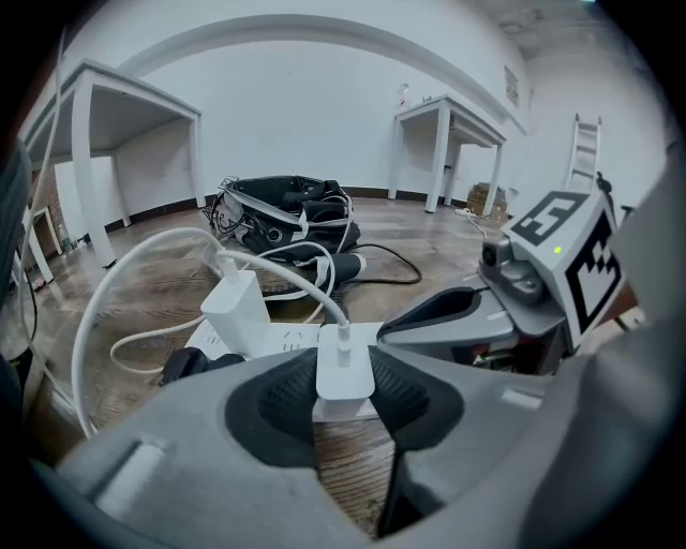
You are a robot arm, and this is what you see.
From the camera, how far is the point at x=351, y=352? It's roughly 89 mm from the lens.
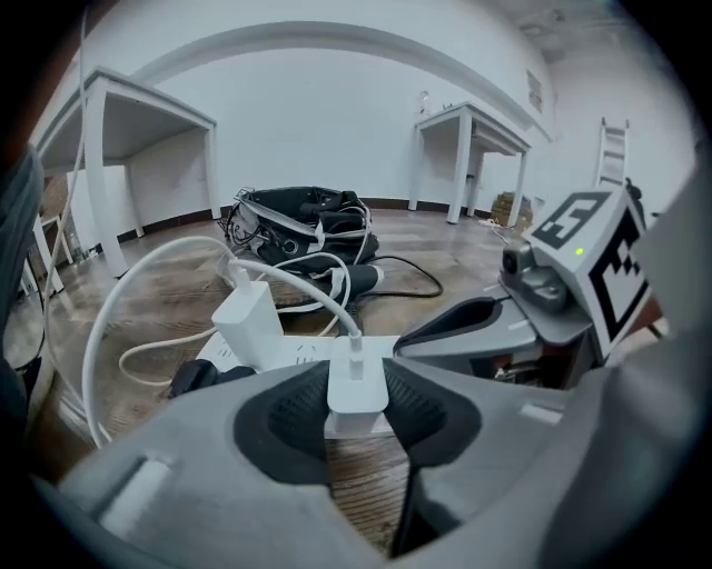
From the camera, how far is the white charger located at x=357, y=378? It's roughly 84 mm from the lens.
